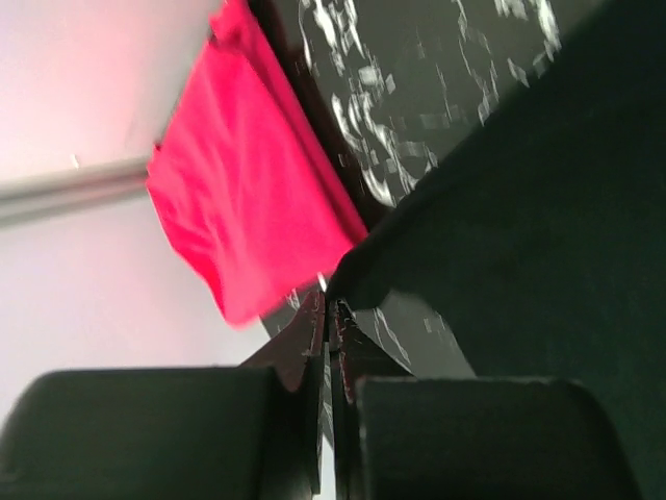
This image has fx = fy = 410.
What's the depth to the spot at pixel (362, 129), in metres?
0.267 m.
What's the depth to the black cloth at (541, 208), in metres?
0.203 m.
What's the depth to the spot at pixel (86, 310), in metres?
0.384 m.
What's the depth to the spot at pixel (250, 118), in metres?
0.294 m.
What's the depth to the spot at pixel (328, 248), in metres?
0.284 m.
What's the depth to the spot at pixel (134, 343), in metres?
0.398 m.
